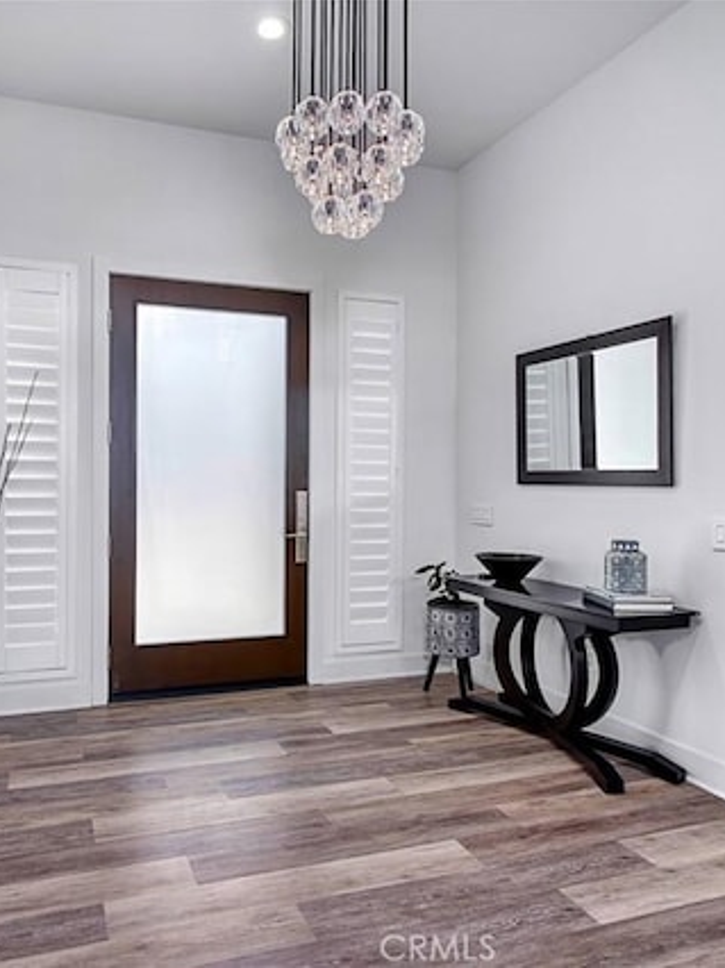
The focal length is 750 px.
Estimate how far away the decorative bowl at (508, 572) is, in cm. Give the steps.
Edge pixels: (474, 556), (542, 561)
Actual size ≈ 33.1 cm
Size in pixels = √((542 − 474)² + (561 − 556)²) = 68 px
Distance from the camera = focal length × actual size ÷ size in pixels = 750 × 33.1 ÷ 68 = 365.1 cm
